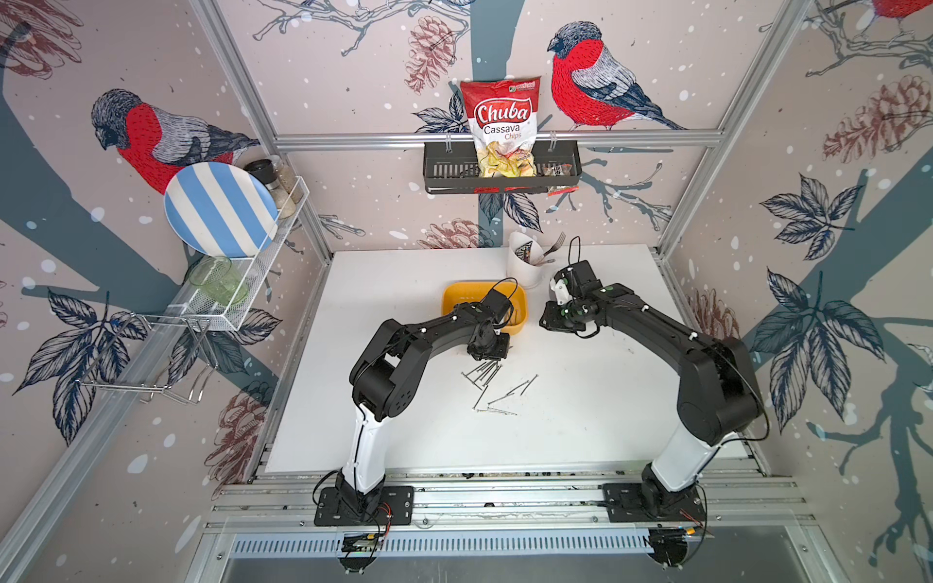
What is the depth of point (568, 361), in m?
0.973
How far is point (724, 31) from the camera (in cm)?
78.4
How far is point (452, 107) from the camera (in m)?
0.926
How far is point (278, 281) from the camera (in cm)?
100.5
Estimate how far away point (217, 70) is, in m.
0.777
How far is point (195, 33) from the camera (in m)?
0.714
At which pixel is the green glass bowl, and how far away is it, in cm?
(216, 276), 72.0 cm
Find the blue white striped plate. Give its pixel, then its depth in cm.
(216, 208), 73.3 cm
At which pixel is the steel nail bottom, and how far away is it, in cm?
(478, 410), 88.5 cm
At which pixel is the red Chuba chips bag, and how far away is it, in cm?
(503, 113), 81.5 cm
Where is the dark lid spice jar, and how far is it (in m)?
(270, 170), 0.806 m
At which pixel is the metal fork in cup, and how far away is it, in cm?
(560, 243), 106.3 cm
